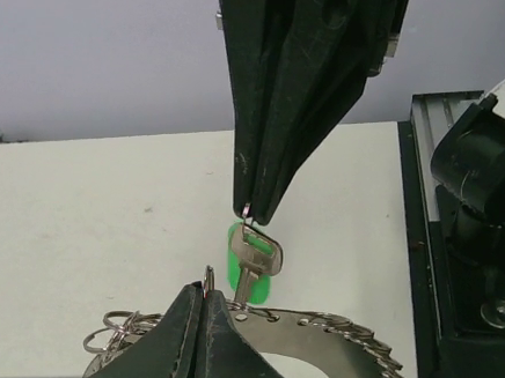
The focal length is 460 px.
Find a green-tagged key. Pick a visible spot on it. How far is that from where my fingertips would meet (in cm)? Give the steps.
Where the fingertips would meet: at (203, 298), depth ≈ 14.9 cm
Green-tagged key: at (256, 254), depth ≈ 18.6 cm
Ahead = object depth − fingertip depth = 18.6 − 14.9 = 3.7 cm
Right of the fingertips ≈ 2.0 cm
Down from the fingertips ≈ -1.3 cm
Distance = √(ahead² + right² + down²) = √(3.7² + 2.0² + (-1.3)²) = 4.4 cm
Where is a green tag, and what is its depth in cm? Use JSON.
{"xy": [261, 289], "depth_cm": 19.5}
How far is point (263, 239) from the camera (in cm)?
18.6
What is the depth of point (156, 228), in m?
0.573
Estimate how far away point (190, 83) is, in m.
0.717
